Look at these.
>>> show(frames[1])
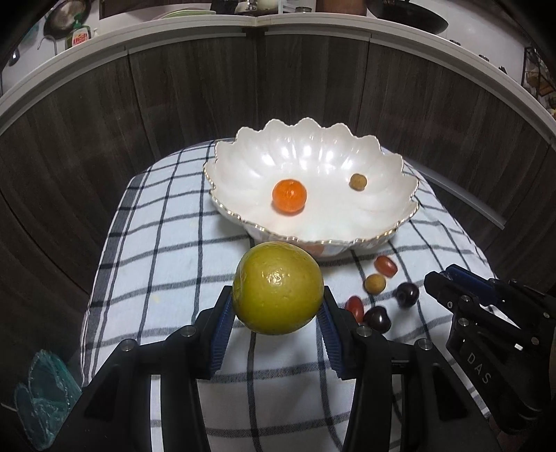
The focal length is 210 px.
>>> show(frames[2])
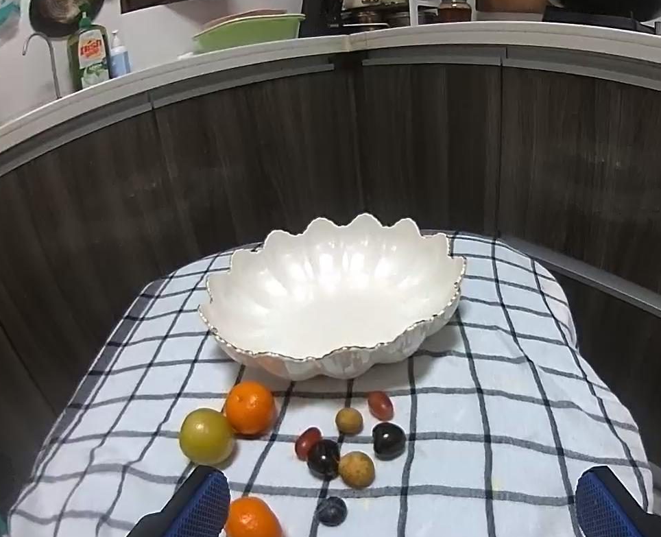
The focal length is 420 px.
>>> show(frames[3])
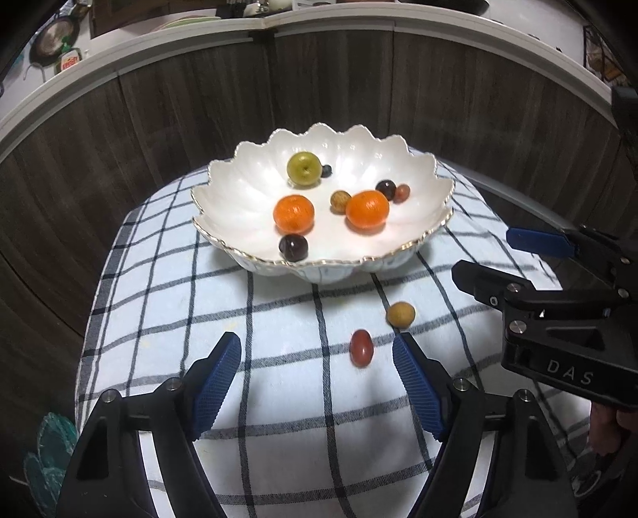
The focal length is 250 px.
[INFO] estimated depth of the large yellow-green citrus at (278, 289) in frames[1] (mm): 86
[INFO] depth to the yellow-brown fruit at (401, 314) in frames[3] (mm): 186
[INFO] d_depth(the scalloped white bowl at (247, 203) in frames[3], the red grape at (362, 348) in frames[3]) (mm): 129
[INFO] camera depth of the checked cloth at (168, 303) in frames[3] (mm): 219
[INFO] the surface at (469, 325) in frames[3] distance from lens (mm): 187
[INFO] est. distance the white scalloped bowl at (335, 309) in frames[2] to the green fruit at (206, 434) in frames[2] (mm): 232
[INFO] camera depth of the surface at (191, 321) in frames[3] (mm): 207
